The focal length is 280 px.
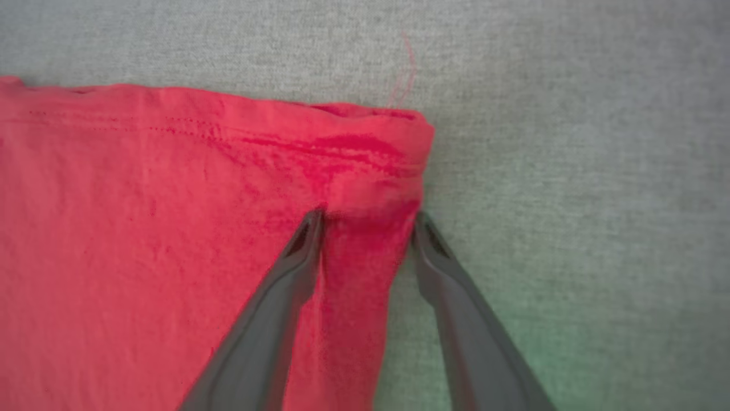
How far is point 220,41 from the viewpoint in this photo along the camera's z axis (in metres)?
0.136

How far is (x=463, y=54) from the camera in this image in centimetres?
11.2

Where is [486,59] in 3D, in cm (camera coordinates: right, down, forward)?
(4.9, -5.7, 10.9)

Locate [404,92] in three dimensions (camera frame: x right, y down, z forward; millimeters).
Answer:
(17, -46, 118)

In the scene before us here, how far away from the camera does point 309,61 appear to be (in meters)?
0.129

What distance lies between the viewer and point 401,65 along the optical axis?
0.119 metres

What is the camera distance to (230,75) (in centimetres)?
13.6

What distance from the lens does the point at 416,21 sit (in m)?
0.117

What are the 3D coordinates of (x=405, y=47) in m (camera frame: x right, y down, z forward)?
(0.018, -0.066, 0.119)

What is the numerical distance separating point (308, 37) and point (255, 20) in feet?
0.101

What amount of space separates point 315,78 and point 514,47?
8.4 centimetres

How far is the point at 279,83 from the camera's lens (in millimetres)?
132

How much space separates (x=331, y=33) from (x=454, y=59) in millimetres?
57

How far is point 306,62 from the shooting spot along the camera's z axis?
0.425ft

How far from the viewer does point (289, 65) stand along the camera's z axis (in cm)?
13.1
